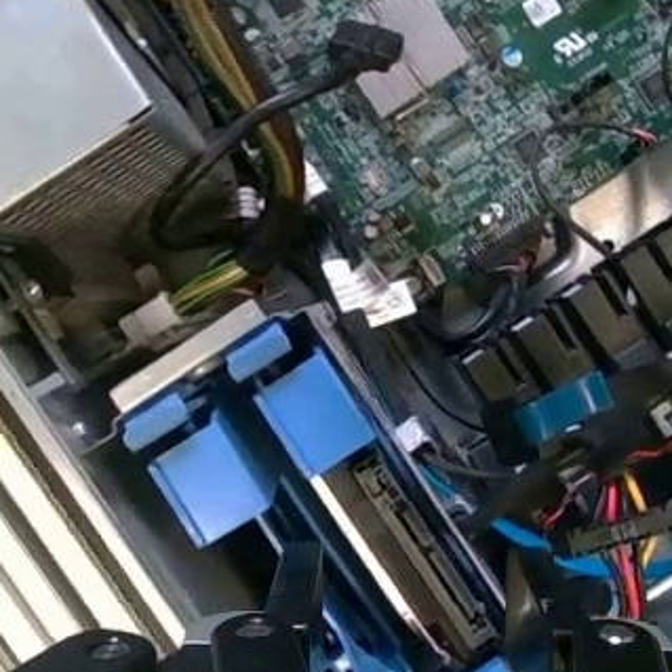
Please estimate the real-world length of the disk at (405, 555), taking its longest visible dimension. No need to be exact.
close to 6 centimeters
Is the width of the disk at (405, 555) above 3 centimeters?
no
